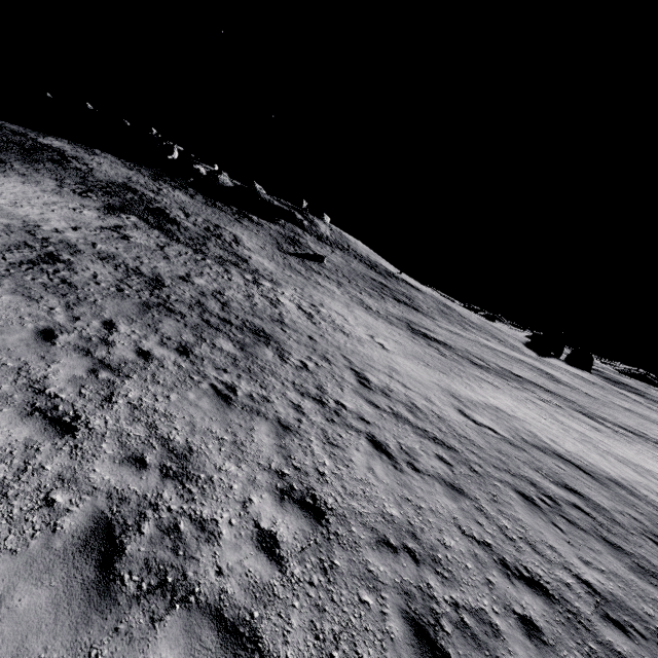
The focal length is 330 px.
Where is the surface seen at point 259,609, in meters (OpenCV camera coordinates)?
(-0.78, 3.16, 3.71)

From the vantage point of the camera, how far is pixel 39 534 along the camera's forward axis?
11.8 feet

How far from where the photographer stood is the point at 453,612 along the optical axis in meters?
4.62

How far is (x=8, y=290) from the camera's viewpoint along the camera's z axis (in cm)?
881

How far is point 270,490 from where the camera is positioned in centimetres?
543

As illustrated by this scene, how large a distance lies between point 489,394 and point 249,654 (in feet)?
60.1

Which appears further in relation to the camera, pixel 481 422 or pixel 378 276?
pixel 378 276

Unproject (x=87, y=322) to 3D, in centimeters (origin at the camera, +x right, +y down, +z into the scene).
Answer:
(-641, -18, 875)

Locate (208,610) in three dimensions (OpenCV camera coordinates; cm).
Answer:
(-129, 300, 351)

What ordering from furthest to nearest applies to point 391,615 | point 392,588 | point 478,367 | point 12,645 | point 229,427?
1. point 478,367
2. point 229,427
3. point 392,588
4. point 391,615
5. point 12,645

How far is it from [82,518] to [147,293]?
1038cm

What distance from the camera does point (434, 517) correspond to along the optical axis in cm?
636

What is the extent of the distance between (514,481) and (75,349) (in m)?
11.6

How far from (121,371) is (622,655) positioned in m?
10.0

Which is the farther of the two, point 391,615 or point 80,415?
point 80,415

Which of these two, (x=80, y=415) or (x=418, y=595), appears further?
(x=80, y=415)

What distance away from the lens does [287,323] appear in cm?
1623

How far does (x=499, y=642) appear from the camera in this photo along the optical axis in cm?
446

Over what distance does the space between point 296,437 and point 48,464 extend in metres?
4.17

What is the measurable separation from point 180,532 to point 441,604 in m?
3.76

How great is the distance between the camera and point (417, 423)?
10.6m

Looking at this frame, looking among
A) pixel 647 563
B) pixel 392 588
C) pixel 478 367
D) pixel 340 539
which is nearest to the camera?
pixel 392 588

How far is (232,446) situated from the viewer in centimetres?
612
